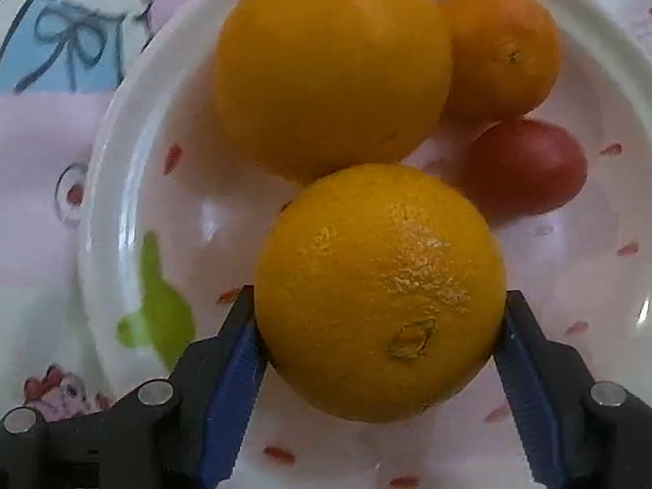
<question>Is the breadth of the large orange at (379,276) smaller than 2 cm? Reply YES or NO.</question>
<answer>NO</answer>
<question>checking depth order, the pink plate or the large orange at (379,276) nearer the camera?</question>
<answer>large orange</answer>
